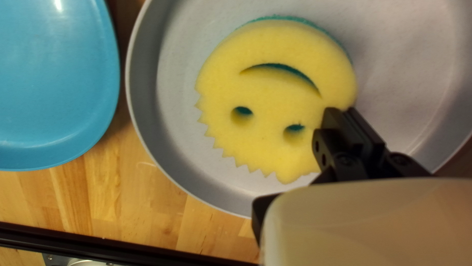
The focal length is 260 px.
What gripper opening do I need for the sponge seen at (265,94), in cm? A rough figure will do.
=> 8 cm
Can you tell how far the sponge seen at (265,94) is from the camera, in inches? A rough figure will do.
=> 6 in
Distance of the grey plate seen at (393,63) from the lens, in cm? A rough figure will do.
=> 18 cm
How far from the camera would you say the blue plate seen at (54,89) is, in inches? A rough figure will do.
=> 8 in
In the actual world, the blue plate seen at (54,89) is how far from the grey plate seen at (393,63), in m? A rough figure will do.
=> 0.26 m
